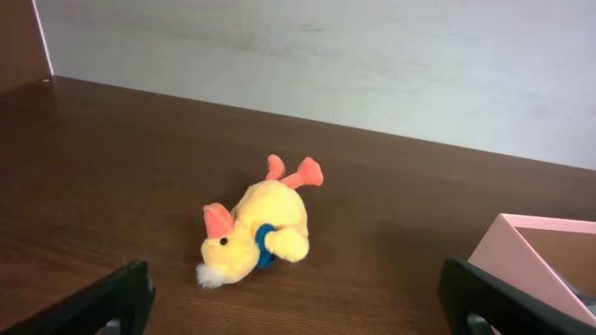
Question: In this image, is the yellow plush duck less than 13in from the tips of the fingers?
A. No
B. Yes
Answer: B

